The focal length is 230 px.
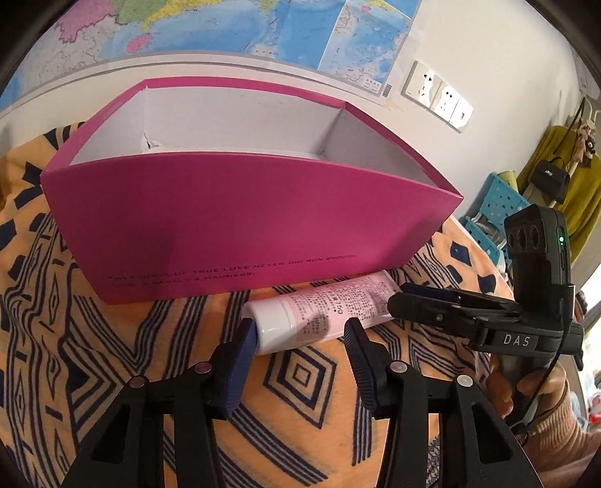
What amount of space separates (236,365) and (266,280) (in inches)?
3.41

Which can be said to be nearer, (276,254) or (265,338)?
(265,338)

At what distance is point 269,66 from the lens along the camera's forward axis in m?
0.241

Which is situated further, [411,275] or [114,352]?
[411,275]

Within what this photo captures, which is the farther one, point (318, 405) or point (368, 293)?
point (368, 293)

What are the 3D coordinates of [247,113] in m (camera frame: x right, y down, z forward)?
(-0.073, -0.205, 0.259)

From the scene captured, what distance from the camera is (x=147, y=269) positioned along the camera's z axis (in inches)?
4.35

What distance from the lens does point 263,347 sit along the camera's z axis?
0.120 m

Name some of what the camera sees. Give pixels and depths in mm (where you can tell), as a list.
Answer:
- blue basket [495,202]: 608 mm
- orange cloth [308,420]: 116 mm
- pink tube [319,313]: 138 mm
- yellow garment [579,195]
- black handbag [551,176]
- colourful map [233,26]

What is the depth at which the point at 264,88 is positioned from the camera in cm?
23.7

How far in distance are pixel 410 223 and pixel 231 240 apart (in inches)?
5.33

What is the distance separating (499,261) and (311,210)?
2.897 ft

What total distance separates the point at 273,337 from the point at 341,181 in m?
0.089

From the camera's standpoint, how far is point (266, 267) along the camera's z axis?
0.149 metres

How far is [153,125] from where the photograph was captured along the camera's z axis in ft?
0.707

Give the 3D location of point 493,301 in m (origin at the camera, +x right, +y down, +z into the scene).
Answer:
(0.173, 0.033, 0.154)

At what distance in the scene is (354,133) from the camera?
285 mm

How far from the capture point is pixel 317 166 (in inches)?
3.86
